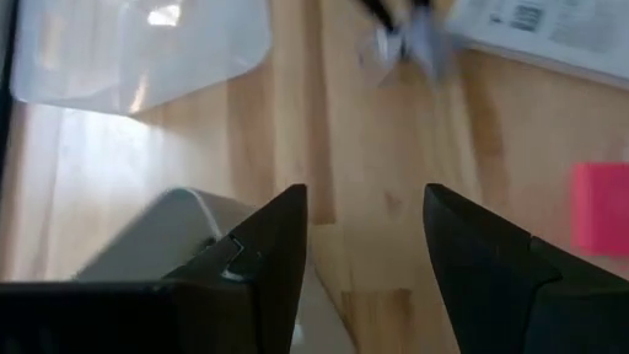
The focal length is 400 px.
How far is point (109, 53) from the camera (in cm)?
39.3
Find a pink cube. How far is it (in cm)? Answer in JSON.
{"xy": [619, 200], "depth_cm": 16.1}
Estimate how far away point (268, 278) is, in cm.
6.6
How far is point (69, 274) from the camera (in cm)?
35.7
